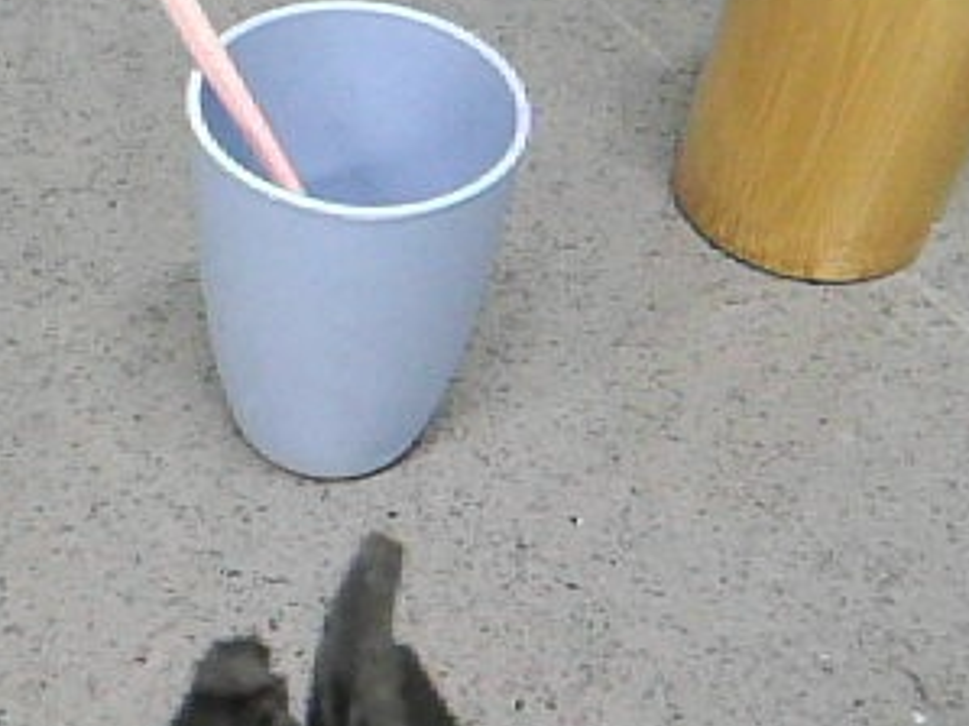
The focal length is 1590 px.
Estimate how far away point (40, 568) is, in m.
0.397
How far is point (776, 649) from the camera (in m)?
0.394
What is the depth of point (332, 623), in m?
0.128
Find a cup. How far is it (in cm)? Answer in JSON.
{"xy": [341, 286], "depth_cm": 35.3}
